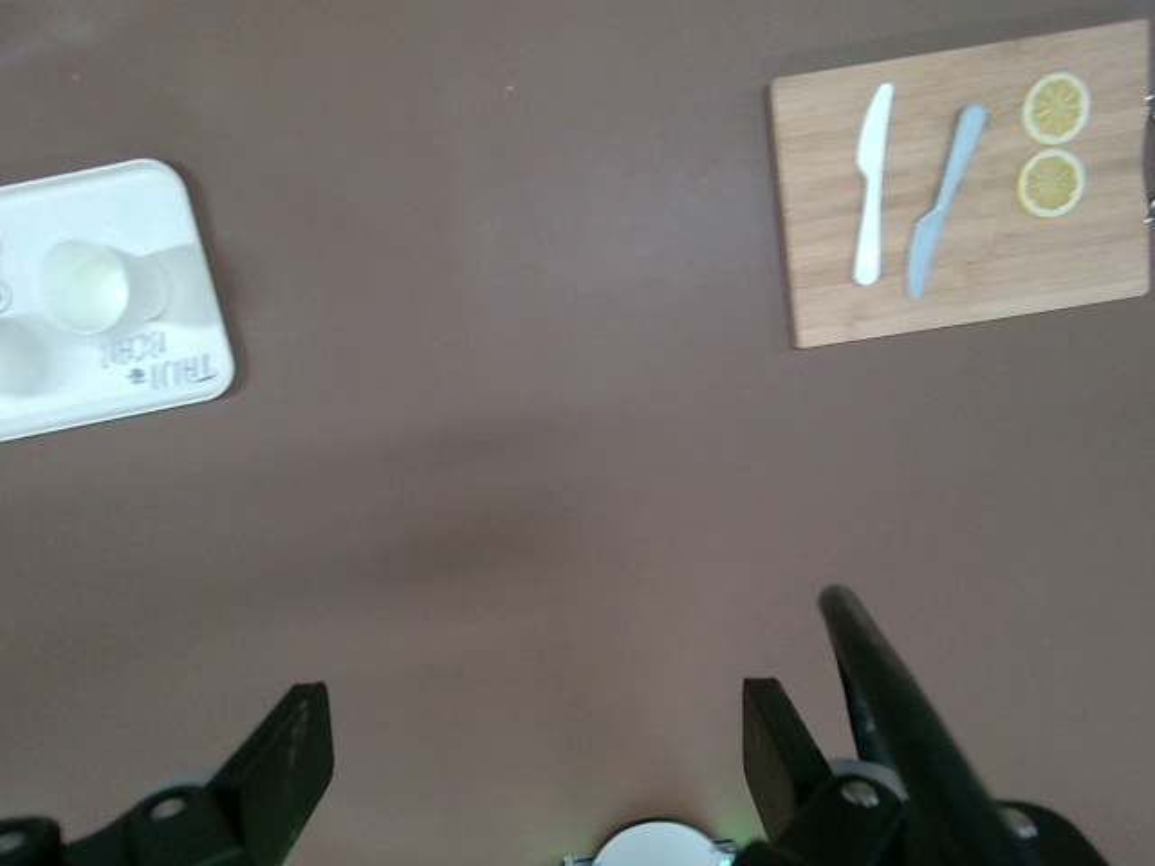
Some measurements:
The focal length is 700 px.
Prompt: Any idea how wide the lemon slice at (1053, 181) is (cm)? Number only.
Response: 5.9

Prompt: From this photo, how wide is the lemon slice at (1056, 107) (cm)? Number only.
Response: 5.4

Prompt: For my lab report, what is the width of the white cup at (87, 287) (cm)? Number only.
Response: 7.8

